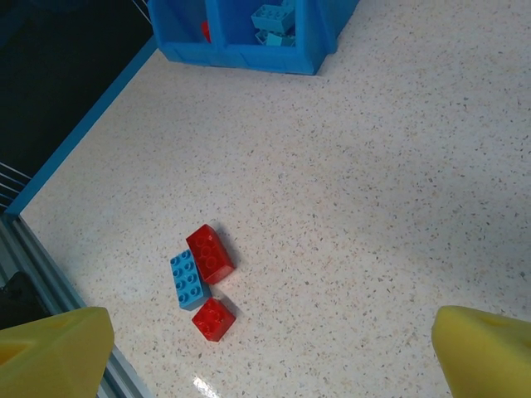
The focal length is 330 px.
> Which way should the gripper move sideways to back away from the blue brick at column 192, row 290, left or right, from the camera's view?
right
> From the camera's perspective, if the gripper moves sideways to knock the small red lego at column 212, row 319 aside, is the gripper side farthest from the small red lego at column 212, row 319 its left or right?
right
